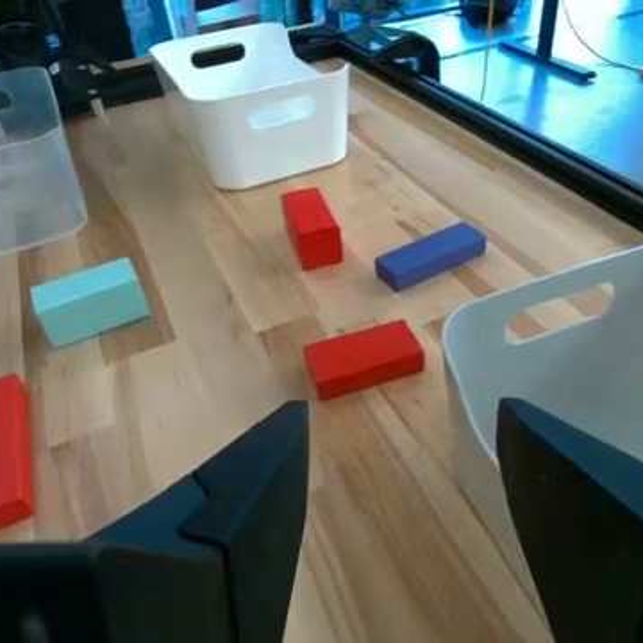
Which direction, right or left in the image, do you nudge the red block at 354,359 to move it nearer the teal block at 91,300? left
Which horizontal direction in the camera image points from the teal block at 91,300 toward the red block at 354,359: right or left? right
